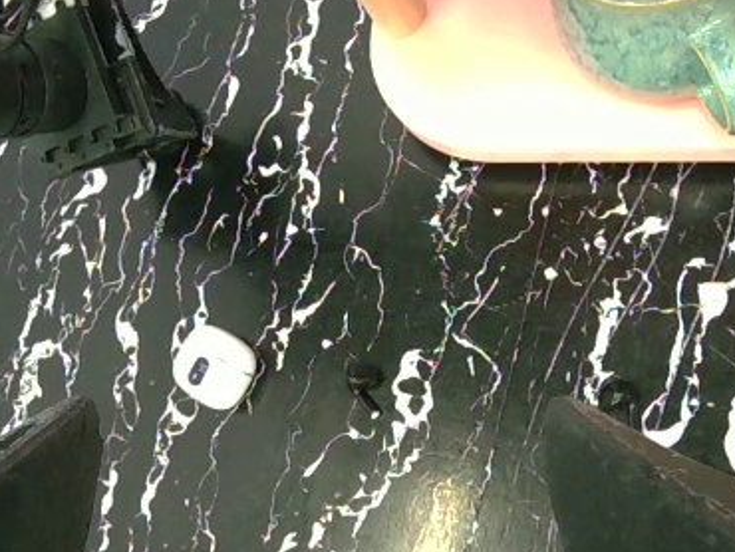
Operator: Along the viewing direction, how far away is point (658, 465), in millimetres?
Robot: Point (658, 465) sits about 105 millimetres away.
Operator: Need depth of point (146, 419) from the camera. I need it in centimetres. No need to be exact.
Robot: 51 centimetres, roughly.
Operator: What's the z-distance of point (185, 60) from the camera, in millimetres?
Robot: It's about 594 millimetres away.
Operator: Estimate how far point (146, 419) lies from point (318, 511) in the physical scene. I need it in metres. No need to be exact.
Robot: roughly 0.14 metres
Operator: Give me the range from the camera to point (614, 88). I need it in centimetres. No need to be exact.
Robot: I'd say 41 centimetres.
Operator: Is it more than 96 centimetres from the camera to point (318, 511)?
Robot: no
